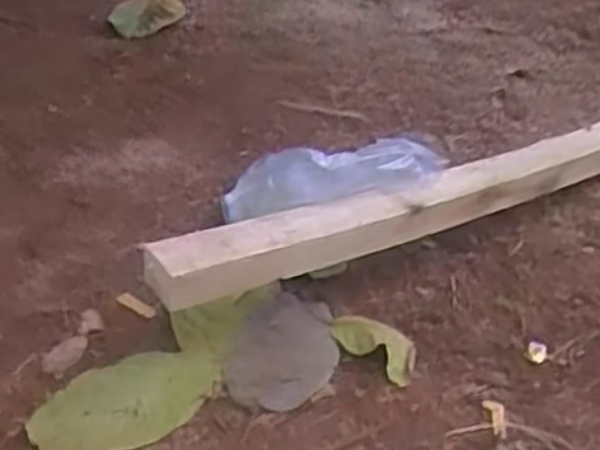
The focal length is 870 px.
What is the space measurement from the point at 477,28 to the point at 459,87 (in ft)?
0.661

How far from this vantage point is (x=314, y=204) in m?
0.873

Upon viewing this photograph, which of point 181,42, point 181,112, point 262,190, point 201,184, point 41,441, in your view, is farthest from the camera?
point 181,42

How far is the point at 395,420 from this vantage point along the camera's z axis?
0.807 metres

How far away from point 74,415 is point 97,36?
81.3 cm

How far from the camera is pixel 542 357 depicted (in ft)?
2.873

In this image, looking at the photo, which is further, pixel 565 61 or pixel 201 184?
pixel 565 61

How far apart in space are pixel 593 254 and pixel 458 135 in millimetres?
273

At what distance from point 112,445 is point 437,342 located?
33.3 cm

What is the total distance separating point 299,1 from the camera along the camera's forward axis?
58.91 inches

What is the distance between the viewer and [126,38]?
1.437 metres

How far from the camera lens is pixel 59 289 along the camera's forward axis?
0.949m

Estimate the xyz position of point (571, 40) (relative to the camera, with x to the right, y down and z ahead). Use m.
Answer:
(0.421, -0.289, 1.400)

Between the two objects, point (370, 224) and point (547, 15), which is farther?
point (547, 15)

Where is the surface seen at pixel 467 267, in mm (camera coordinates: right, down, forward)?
(181, 46, 978)

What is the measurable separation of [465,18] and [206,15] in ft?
1.418

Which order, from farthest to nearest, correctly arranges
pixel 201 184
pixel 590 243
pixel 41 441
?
pixel 201 184 → pixel 590 243 → pixel 41 441

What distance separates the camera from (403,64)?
52.87 inches

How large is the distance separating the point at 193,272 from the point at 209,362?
0.127 meters

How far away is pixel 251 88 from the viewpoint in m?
1.293

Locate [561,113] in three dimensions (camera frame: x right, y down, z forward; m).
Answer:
(0.353, -0.152, 1.222)

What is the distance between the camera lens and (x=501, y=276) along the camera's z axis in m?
0.966

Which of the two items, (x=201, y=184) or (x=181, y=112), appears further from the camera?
(x=181, y=112)
